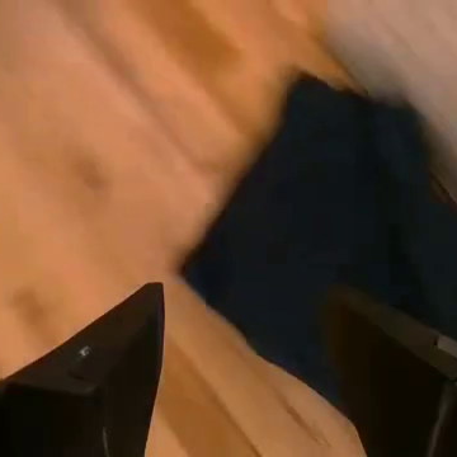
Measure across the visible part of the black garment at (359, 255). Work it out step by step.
True size ≈ 16.5 cm
Opposite edges: (230, 321), (452, 208)
Apparent size = √((452 − 230)² + (321 − 208)²) = 249 px
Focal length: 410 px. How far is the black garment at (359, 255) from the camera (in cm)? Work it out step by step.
Distance = focal length × true size / apparent size = 410 × 16.5 / 249 = 27.2 cm
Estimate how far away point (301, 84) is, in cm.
31.4
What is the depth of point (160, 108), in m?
0.34
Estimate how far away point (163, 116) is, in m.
0.34
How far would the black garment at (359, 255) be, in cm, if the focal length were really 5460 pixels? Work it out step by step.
Distance = focal length × true size / apparent size = 5460 × 16.5 / 249 = 361.8 cm
